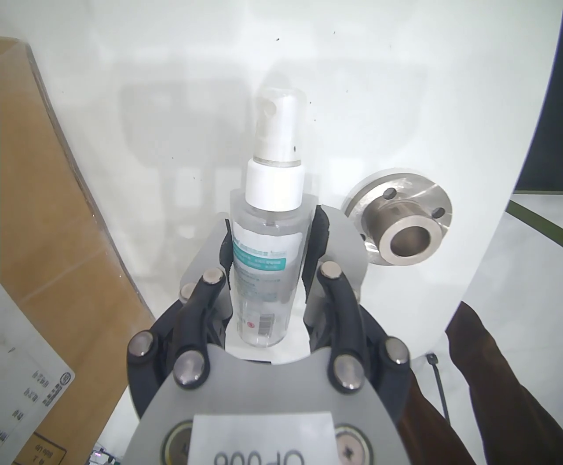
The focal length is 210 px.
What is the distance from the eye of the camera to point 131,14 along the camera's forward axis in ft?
0.282

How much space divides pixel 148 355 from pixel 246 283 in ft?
0.172

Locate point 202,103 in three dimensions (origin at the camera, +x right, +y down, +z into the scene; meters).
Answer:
(-0.036, -0.059, 0.103)

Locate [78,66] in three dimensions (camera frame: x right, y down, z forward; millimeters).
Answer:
(-101, -80, 98)

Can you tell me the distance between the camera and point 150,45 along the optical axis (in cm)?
9.2

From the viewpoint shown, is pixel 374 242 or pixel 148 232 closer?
pixel 374 242

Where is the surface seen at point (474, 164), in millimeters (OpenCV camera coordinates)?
(103, -29, 100)

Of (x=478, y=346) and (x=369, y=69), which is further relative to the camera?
(x=478, y=346)

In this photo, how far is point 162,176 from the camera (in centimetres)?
12.4

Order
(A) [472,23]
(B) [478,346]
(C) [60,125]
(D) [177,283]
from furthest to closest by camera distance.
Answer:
(B) [478,346] → (D) [177,283] → (C) [60,125] → (A) [472,23]

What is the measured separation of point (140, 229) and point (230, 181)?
78 millimetres

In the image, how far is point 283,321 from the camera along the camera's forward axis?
12.4cm

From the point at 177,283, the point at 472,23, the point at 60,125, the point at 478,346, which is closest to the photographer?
the point at 472,23

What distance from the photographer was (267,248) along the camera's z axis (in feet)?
0.324

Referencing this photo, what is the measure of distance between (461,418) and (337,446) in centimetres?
221.0

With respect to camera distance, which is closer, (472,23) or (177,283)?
(472,23)

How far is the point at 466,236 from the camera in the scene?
0.393 feet

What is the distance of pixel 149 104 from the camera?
105 millimetres

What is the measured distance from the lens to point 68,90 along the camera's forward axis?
0.104 meters

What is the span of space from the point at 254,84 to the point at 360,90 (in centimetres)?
4.9

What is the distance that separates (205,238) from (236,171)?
0.053m

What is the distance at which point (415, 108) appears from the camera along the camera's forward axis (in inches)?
3.65

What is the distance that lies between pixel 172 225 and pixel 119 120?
0.067 meters
